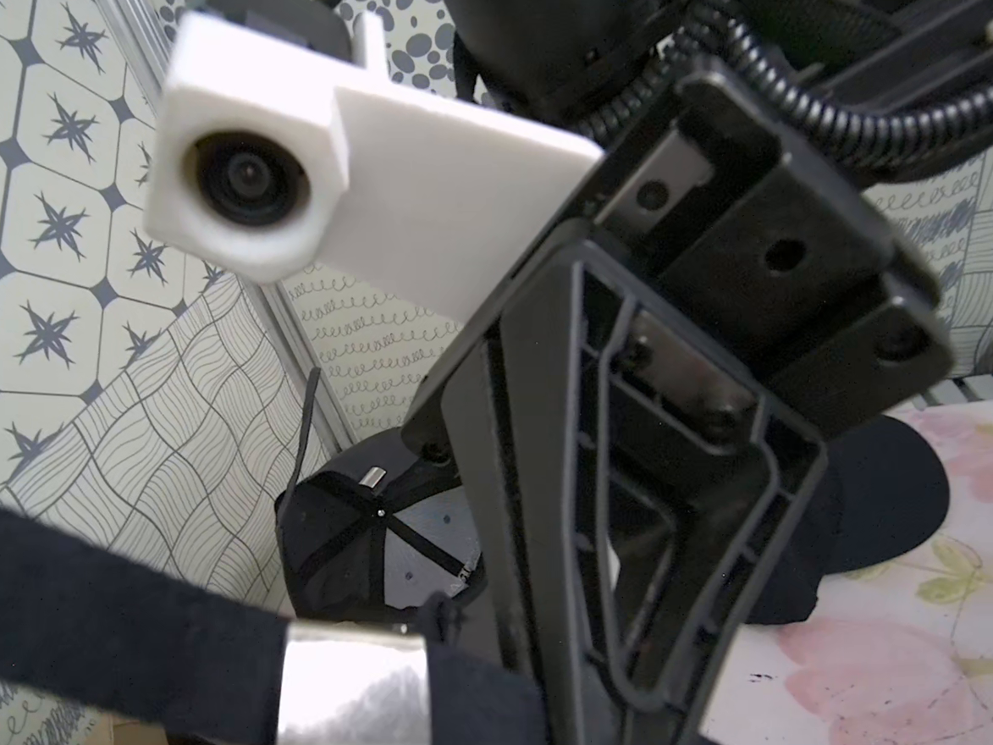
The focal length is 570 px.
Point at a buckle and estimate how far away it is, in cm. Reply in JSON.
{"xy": [353, 693], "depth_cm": 7.3}
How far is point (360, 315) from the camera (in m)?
0.698
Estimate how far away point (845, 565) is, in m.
0.424
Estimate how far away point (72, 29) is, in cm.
50.4
